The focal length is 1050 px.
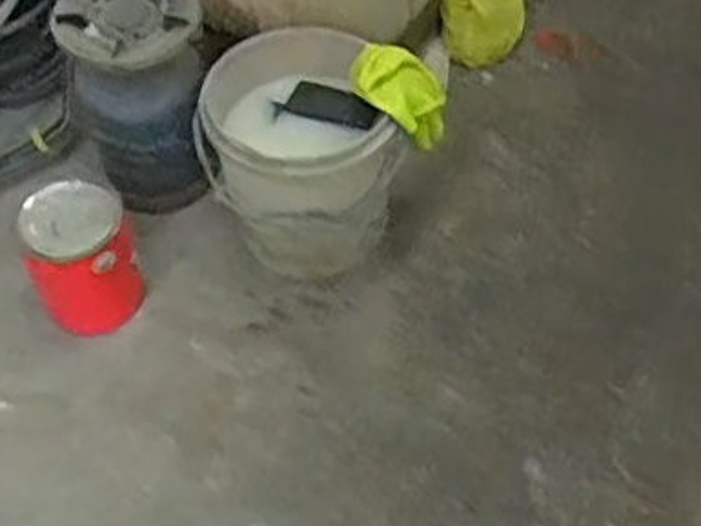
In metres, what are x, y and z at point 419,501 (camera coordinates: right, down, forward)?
(0.098, 0.334, 1.479)

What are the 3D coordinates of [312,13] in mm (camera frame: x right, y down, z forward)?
(-64, -419, 1751)

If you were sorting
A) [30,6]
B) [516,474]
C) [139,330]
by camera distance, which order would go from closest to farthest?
1. [516,474]
2. [139,330]
3. [30,6]

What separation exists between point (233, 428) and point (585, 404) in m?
0.52

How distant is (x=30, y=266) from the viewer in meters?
1.66

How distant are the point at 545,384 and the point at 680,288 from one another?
295 millimetres

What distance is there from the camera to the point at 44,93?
179.2 cm

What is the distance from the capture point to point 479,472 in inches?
58.85

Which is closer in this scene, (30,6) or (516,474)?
(516,474)

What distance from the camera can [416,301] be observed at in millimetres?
1661

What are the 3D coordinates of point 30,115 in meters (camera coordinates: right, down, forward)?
(-0.545, -0.251, 1.802)

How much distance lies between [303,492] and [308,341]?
0.23 meters

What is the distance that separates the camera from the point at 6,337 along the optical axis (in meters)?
1.65

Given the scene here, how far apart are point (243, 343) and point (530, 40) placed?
839 mm

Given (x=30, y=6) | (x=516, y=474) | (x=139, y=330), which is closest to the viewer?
(x=516, y=474)

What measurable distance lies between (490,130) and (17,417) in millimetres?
906

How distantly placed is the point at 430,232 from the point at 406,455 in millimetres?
379

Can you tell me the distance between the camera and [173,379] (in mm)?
1603

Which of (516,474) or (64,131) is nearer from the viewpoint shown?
(516,474)

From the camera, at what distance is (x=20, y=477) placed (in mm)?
1529

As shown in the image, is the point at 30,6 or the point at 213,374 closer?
the point at 213,374

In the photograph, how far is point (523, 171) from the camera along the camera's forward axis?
6.040 feet

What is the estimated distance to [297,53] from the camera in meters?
1.57
